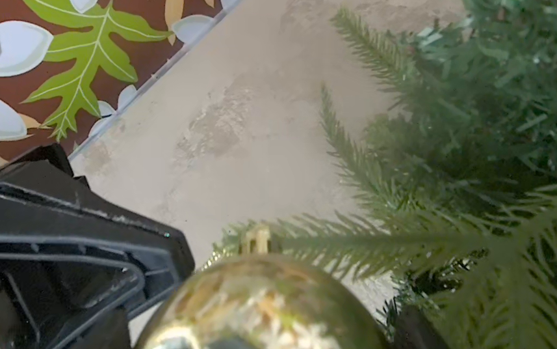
- Estimate the camera's range to the shiny gold ornament near 262,321. (Unit: millimeters)
- Maybe 77 mm.
- Estimate the camera's range to the spot at 48,217. (Unit: millimeters)
- Maybe 146 mm.
- Estimate the camera's range to the spot at 75,52. (Unit: millimeters)
- Maybe 592 mm.
